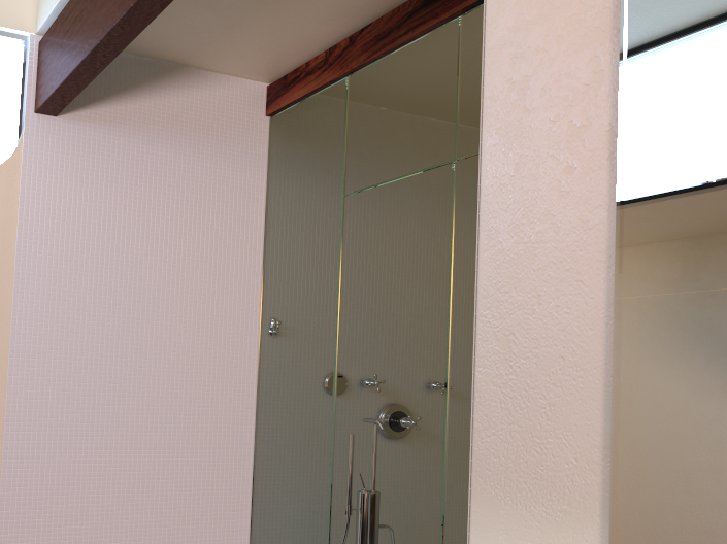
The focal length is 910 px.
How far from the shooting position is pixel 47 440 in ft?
11.4

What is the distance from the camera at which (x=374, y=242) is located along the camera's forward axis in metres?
3.30

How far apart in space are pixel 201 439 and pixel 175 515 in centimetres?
34

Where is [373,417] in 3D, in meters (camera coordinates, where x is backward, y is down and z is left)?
(-3.18, 0.51, -0.04)

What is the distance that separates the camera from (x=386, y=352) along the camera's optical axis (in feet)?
10.3

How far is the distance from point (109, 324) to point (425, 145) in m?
1.49

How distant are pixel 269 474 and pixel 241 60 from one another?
5.77 feet

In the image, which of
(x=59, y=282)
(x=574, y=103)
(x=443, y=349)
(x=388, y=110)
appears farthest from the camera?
(x=59, y=282)

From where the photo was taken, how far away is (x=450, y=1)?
307 centimetres

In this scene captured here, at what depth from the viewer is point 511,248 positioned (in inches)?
43.0

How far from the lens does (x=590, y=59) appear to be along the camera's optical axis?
3.38 ft

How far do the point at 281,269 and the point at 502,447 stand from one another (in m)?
2.89

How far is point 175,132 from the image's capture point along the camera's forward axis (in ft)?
12.9

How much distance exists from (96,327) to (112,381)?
0.76 ft

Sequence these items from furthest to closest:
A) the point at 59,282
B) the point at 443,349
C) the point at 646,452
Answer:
1. the point at 59,282
2. the point at 443,349
3. the point at 646,452

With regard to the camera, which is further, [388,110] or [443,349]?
[388,110]

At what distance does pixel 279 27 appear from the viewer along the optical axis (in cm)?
357

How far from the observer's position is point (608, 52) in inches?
39.7

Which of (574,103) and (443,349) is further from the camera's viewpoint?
(443,349)

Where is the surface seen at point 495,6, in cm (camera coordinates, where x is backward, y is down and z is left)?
(-119, -33, -16)

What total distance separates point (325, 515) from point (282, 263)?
43.4 inches

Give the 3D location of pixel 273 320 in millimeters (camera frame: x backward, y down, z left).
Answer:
(-3907, 210, 386)

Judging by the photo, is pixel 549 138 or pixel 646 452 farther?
pixel 549 138
